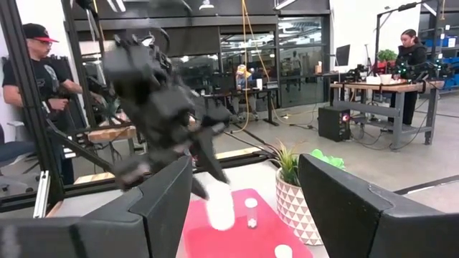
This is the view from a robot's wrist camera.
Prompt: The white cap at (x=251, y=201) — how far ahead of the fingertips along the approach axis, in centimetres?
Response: The white cap at (x=251, y=201) is 33.2 cm ahead.

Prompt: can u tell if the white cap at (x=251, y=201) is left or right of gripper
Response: My answer: right.

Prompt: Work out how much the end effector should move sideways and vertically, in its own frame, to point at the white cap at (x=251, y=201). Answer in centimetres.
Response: Shift 4.1 cm right and 28.2 cm down.

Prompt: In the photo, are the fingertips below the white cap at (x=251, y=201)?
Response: No.

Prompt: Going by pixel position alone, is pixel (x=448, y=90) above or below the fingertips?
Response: Pixel (x=448, y=90) appears above the fingertips in the photo.

